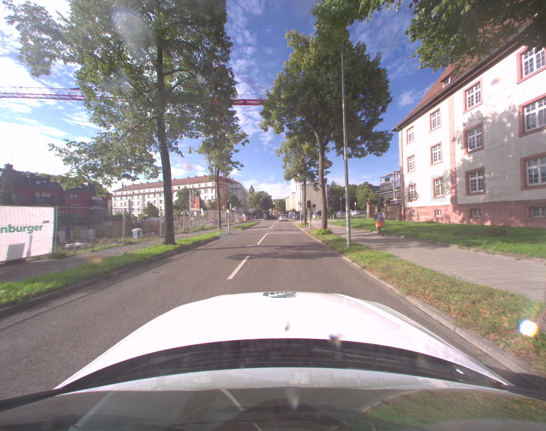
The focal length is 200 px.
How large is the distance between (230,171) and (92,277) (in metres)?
13.2

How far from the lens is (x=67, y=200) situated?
52.8m

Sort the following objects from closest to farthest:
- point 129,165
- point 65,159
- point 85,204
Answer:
point 65,159
point 129,165
point 85,204

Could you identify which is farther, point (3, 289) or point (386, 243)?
point (386, 243)

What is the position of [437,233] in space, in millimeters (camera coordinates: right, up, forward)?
(7995, -967, 10169)

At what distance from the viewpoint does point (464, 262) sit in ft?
18.1

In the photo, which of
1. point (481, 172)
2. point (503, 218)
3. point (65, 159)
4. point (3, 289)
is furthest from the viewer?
point (481, 172)

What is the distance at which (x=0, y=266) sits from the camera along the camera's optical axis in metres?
6.53

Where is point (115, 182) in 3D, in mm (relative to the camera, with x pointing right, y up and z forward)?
(-6838, 1303, 8635)

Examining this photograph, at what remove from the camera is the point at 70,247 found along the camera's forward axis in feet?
27.6

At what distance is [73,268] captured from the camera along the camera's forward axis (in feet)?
20.0

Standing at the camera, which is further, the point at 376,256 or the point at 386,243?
the point at 386,243

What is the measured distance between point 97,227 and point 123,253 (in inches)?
2108

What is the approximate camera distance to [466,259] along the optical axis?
5.82 m

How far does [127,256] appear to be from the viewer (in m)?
7.80

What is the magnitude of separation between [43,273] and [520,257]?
13.0 m

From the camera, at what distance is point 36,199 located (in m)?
47.8

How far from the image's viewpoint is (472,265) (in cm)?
522

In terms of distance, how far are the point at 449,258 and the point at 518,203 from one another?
12.6 meters

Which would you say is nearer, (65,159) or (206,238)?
(65,159)

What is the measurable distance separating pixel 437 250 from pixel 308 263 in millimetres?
4781

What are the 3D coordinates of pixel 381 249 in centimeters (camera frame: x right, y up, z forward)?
(411, -138, 803)

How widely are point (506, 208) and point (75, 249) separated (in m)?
24.4
